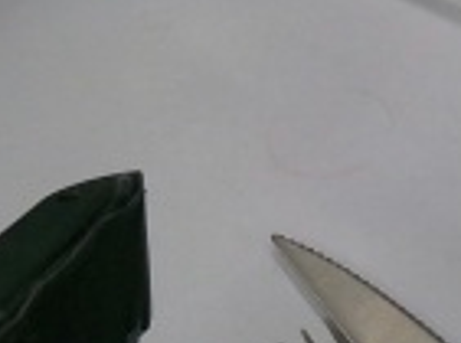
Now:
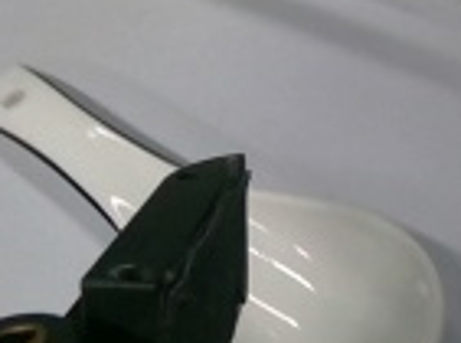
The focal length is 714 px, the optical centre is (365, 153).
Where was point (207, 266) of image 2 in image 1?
on the gripper
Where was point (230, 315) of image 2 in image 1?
on the gripper
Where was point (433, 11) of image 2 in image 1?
out of view
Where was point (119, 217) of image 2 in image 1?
out of view
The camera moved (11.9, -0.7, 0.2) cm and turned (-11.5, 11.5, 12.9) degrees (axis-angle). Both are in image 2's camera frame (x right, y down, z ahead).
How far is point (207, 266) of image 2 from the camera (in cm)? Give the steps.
In image 1: it moves with the camera, so can't triangulate
Depth ≈ 7.8 cm
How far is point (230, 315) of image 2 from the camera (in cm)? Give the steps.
In image 1: it moves with the camera, so can't triangulate
Depth ≈ 8.8 cm
